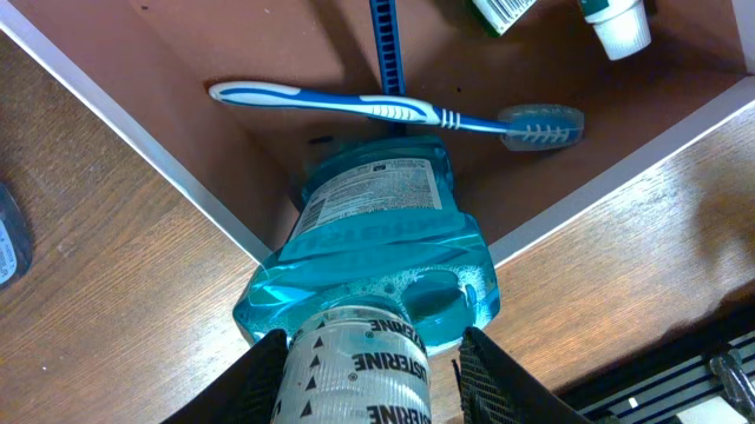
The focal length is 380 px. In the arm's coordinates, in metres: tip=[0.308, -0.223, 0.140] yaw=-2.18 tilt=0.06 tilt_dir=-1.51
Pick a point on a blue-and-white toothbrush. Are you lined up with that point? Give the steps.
Blue-and-white toothbrush: at (540, 127)
Spot straight below the gripper: (365, 169)
Offset right in the image ≈ 0.081 m
Offset up in the image ≈ 0.034 m
Image right, in the arm's axes = (cos(yaw), sin(yaw)) = (cos(-2.18), sin(-2.18)) = (-0.572, -0.820)
Image up, in the arm's axes = (-sin(yaw), cos(yaw)) = (0.820, -0.572)
Move = offset right × image right + offset up × image up = 0.081 × (-0.572, -0.820) + 0.034 × (0.820, -0.572) = (-0.018, -0.086) m
Goal = tip + move = (0.308, -0.223) + (-0.018, -0.086) = (0.290, -0.309) m
Length of the move = √((-0.018)² + (-0.086)²) = 0.088 m
Lined up (within 0.02 m)? 0.088 ≥ 0.02, so no
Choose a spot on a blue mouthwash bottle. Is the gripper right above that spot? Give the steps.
Blue mouthwash bottle: at (383, 252)
Spot straight below the gripper: (365, 169)
Offset right in the image ≈ 0.002 m
Offset up in the image ≈ 0.014 m, after correcting for the viewing angle (in raw pixels, the point is below the landing spot)
Image right, in the arm's axes = (cos(yaw), sin(yaw)) = (cos(-2.18), sin(-2.18)) = (-0.572, -0.820)
Image up, in the arm's axes = (-sin(yaw), cos(yaw)) = (0.820, -0.572)
Move = offset right × image right + offset up × image up = 0.002 × (-0.572, -0.820) + 0.014 × (0.820, -0.572) = (0.010, -0.010) m
Goal = tip + move = (0.308, -0.223) + (0.010, -0.010) = (0.318, -0.233) m
Length of the move = √(0.010² + (-0.010)²) = 0.014 m
Lined up (within 0.02 m)? 0.014 < 0.02, so yes
